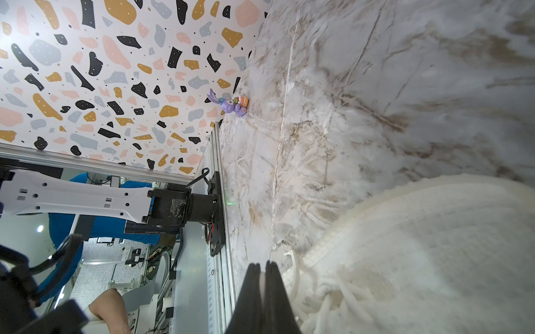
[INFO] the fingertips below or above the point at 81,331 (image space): above
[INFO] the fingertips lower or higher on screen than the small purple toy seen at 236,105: lower
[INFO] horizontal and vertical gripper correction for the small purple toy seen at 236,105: 64 mm to the left, 13 mm up
